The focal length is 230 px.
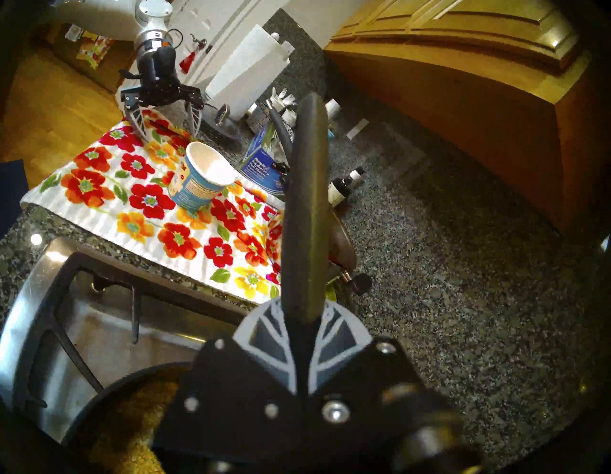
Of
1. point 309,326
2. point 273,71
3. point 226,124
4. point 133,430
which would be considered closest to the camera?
point 309,326

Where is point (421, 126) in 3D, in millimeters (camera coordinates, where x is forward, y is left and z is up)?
(722, -399, 359)

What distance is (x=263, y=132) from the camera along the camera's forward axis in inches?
26.36

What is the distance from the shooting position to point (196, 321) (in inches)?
10.61

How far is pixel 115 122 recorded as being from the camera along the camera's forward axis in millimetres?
1589

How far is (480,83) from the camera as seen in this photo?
10.76 inches

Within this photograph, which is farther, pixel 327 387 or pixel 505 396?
pixel 505 396

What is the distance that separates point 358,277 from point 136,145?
478mm

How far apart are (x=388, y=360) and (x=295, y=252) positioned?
0.05 meters

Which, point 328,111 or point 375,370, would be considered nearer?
point 375,370

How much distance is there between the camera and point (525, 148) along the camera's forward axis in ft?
0.92

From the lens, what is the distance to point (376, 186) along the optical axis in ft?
2.44

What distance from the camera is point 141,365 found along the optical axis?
209 mm

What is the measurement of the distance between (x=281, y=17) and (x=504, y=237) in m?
1.39

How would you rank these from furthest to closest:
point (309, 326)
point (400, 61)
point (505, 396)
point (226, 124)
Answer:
point (226, 124)
point (400, 61)
point (505, 396)
point (309, 326)

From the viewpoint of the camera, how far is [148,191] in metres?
0.34

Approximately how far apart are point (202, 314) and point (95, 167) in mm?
257

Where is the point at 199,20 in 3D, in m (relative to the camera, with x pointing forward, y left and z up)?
(1.223, 0.654, 1.379)

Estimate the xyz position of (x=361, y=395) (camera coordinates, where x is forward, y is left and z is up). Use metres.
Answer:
(0.053, -0.015, -0.040)

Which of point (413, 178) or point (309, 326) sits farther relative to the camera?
point (413, 178)

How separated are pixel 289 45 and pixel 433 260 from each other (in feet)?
4.25

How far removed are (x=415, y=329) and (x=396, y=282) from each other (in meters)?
0.12

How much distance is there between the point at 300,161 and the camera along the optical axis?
0.12m
